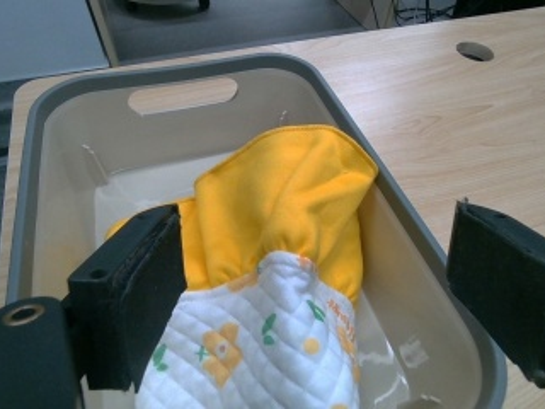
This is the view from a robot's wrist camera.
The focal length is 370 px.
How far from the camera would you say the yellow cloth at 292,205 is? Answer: 18.0 cm
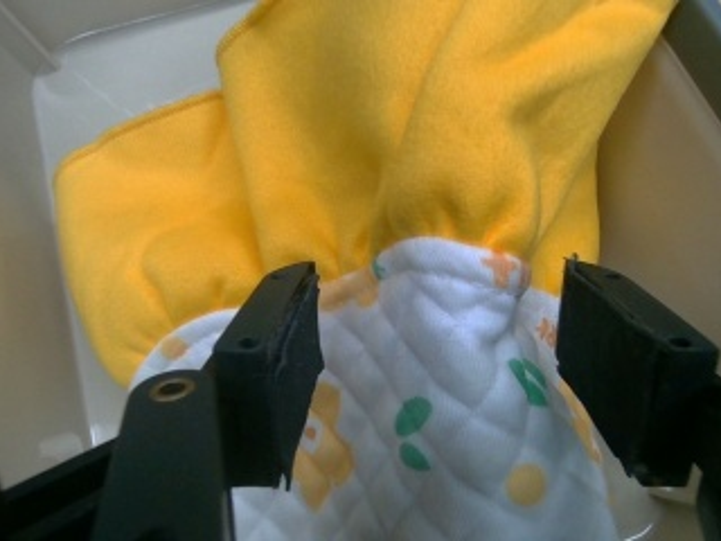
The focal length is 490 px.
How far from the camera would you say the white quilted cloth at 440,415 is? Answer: 8.4 cm
